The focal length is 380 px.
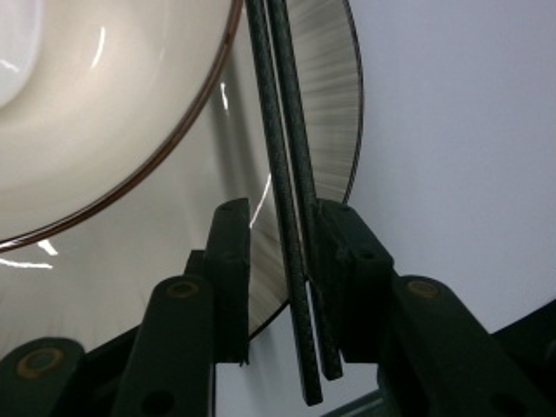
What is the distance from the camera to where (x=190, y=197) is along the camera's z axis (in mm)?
136

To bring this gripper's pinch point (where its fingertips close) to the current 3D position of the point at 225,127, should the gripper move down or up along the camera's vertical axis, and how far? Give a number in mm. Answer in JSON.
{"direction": "up", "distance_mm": 36}

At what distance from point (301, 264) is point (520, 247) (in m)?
0.157

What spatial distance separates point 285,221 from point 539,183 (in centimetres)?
16.7

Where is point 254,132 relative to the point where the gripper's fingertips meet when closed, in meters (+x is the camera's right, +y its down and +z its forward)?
(-0.009, -0.035, 0.028)

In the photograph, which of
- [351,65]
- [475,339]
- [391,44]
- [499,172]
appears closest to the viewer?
[475,339]

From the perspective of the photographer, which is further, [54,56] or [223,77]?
[223,77]

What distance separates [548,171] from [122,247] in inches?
8.18

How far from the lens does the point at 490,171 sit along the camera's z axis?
190 millimetres

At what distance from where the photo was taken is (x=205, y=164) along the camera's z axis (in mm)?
137

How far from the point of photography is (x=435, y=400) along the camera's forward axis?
0.054 m

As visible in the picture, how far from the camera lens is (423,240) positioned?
184mm

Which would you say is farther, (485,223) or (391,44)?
(485,223)

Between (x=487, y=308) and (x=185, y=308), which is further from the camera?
(x=487, y=308)

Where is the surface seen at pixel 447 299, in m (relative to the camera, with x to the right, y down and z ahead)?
(0.030, 0.016, 0.070)

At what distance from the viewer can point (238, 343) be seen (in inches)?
3.01

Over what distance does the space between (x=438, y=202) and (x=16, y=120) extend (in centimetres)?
17.2

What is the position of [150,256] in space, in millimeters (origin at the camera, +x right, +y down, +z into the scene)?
(-46, 17, 133)

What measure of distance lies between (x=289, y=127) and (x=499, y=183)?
145 millimetres

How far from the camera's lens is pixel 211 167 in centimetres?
13.8

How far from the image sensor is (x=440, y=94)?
0.174 meters

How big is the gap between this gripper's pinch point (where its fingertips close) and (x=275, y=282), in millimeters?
29

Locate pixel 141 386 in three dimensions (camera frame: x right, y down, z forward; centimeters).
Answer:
(-1.8, 2.3, 4.8)

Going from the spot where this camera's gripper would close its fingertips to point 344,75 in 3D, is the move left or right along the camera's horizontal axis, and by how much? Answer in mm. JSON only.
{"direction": "right", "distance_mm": 22}

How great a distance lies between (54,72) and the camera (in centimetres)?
10.4

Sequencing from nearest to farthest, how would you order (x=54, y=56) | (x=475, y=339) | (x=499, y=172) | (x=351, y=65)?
(x=475, y=339)
(x=54, y=56)
(x=351, y=65)
(x=499, y=172)

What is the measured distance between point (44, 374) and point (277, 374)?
0.132 m
